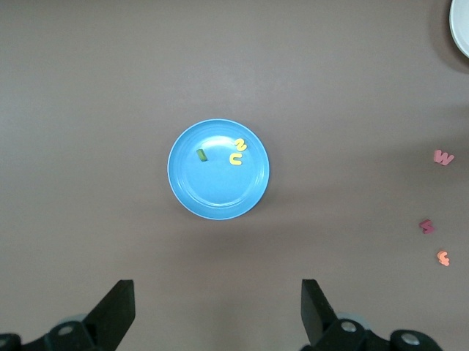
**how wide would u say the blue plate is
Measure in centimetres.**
19.6 cm

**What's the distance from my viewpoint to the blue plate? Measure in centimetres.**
57.0 cm

